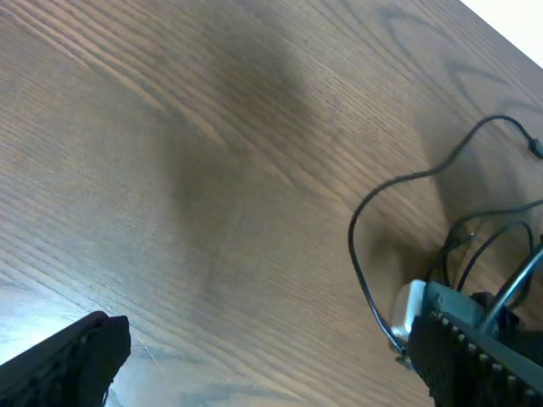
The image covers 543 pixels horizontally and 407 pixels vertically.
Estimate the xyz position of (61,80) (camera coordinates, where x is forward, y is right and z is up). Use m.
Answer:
(0.308, -0.177, 0.104)

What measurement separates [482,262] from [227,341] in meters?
0.319

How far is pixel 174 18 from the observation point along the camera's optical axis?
350 millimetres

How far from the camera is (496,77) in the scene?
0.492 meters

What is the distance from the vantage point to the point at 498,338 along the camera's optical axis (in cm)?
27.4

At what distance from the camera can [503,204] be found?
1.529 feet

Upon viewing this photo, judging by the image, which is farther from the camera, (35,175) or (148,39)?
(148,39)

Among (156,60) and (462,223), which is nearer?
(156,60)

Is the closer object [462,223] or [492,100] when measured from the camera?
[462,223]

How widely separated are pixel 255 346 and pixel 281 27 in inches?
12.68

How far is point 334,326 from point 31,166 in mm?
305

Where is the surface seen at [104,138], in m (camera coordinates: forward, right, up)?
(0.314, -0.143, 0.056)

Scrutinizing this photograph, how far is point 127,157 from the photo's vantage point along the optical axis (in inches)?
12.53

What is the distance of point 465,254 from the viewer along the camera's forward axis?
0.433m

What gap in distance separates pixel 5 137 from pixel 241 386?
11.24 inches

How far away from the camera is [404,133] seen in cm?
42.6

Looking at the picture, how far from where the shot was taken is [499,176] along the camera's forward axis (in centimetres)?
46.9
